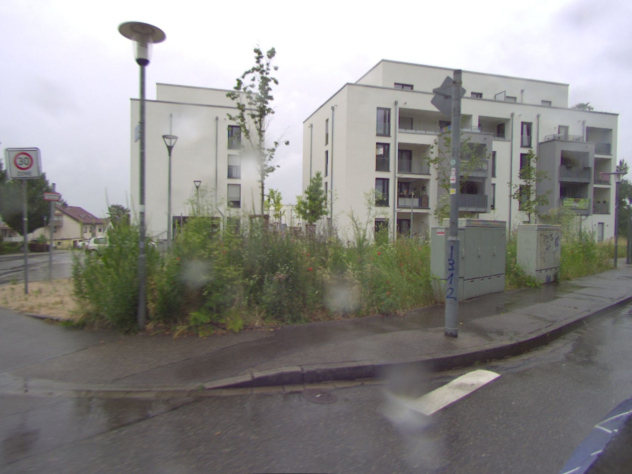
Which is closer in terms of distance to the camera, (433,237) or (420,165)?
(433,237)

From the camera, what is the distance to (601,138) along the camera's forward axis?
4328 centimetres

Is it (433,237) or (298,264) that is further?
(433,237)

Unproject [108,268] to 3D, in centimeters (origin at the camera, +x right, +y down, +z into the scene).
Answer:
(-321, 47, 587)

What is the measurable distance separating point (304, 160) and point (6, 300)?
39.0 m

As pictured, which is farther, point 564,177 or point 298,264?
point 564,177

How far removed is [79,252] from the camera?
5857mm

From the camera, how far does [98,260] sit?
5.73 metres

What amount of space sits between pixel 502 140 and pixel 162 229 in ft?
110

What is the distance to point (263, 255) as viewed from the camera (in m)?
6.55

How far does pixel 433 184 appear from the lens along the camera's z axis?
116 feet

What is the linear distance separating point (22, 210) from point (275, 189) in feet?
100

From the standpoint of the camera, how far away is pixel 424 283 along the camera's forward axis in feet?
25.4

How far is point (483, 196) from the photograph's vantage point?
34.8 m

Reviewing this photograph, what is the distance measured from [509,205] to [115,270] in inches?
1536

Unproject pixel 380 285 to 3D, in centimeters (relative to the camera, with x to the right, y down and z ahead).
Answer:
(113, 84, 711)

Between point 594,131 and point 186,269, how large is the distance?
50695 mm

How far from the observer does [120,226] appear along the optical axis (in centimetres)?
636

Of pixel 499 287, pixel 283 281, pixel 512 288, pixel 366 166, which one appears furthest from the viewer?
pixel 366 166

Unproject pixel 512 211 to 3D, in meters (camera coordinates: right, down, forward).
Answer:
(18.45, -2.33, 38.06)

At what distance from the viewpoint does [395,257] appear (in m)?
8.13

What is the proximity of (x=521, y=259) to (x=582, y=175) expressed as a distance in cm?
3366

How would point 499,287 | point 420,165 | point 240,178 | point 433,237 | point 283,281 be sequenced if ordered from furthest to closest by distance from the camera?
point 240,178
point 420,165
point 499,287
point 433,237
point 283,281
